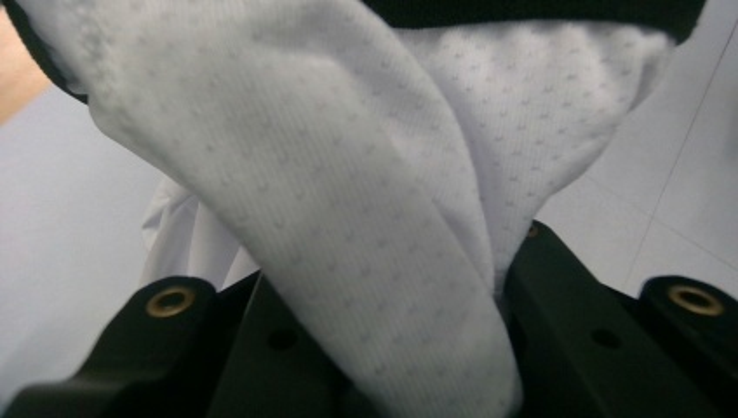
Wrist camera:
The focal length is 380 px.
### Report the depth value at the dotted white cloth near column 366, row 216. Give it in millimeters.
About 58 mm.

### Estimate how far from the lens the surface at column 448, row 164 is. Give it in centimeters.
6.6 cm, roughly.

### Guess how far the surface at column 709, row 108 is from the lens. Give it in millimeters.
Maybe 299 mm.

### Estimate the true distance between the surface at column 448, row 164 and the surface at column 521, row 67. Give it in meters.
roughly 0.025 m

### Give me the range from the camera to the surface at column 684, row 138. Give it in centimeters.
Estimated at 28.9 cm.

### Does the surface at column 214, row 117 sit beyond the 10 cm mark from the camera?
no

